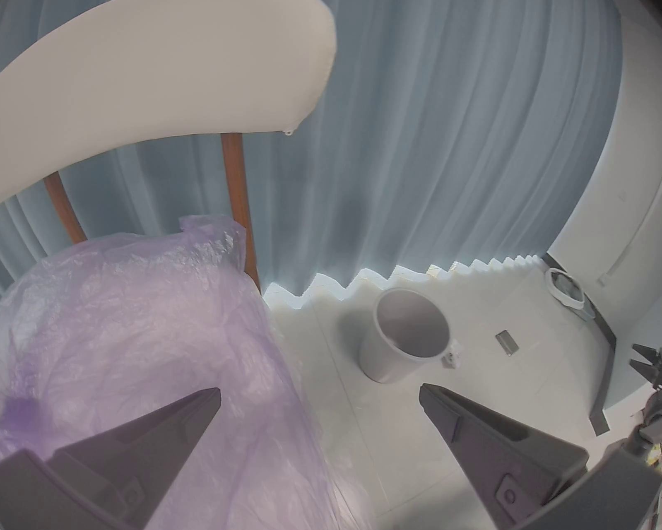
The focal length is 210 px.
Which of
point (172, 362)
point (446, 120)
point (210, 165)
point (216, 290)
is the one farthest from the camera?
point (446, 120)

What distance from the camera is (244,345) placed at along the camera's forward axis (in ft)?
0.61

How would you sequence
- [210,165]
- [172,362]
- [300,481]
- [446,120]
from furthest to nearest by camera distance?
[446,120] → [210,165] → [172,362] → [300,481]

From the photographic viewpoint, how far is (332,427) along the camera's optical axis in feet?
1.61

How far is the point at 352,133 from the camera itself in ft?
1.78

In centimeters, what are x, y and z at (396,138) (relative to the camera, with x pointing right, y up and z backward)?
(16.8, 32.2, -49.8)

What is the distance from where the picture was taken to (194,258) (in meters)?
0.20

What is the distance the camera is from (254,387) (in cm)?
16.0

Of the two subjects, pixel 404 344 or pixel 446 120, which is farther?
pixel 404 344

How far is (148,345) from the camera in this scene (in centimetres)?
15.5

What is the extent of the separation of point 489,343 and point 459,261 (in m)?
0.48

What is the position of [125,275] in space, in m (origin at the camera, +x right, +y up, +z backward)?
(-0.211, -0.007, -0.164)

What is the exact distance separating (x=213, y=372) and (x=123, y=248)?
0.17 m

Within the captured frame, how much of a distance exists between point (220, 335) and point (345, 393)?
517mm

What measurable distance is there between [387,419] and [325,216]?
0.65 metres

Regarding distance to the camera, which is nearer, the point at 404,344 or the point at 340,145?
the point at 340,145

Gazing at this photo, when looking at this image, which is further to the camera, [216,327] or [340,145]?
[340,145]

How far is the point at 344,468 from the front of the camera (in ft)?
1.34

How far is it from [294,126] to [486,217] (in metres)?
1.10

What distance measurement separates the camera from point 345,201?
66.0 cm

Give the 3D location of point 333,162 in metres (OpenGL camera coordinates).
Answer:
(0.008, 0.278, -0.559)

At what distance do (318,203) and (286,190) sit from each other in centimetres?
9.2

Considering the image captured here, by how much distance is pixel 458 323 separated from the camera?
0.85m
